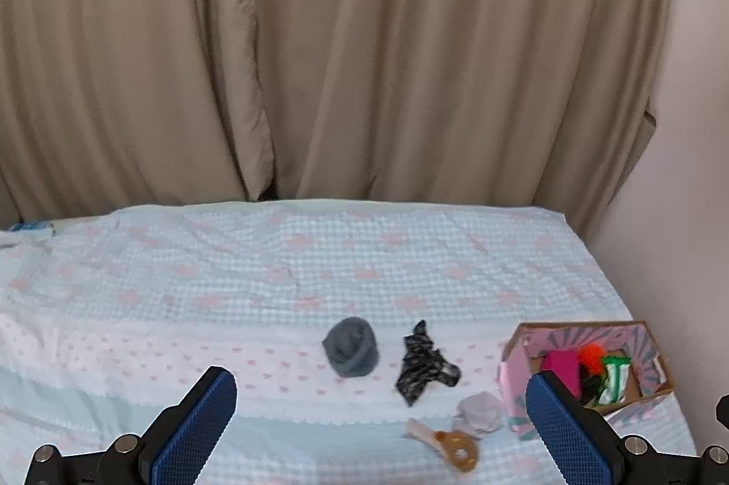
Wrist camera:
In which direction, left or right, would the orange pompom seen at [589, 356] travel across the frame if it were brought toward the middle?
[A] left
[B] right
A
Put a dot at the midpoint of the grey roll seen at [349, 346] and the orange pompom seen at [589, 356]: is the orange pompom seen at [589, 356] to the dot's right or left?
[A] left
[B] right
B
